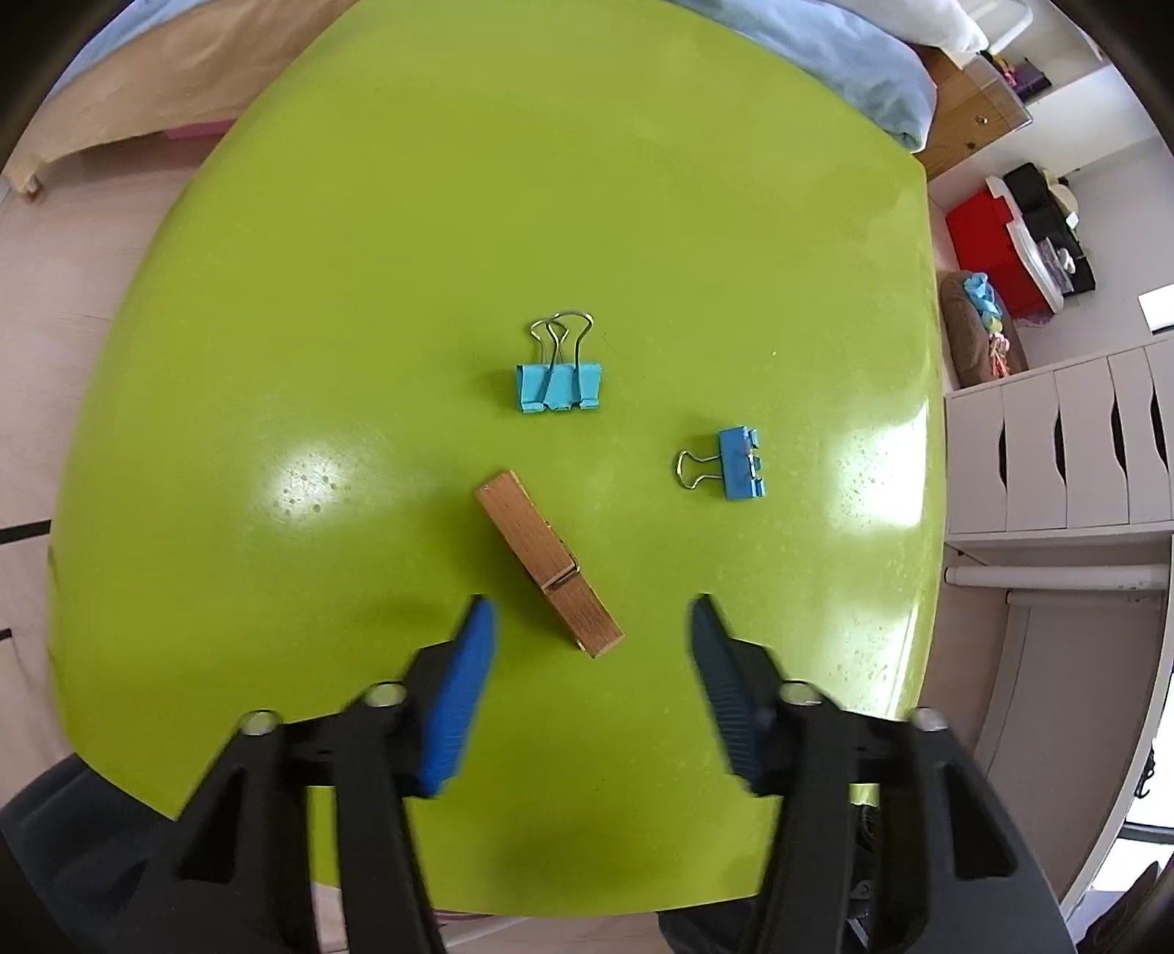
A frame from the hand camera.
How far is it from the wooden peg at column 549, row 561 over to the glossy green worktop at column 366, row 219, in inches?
5.4

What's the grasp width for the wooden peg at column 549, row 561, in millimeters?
13

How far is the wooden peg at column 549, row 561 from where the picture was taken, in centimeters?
12.3

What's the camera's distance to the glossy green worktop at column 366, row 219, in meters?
0.125

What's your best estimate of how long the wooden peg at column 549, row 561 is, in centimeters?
6.0

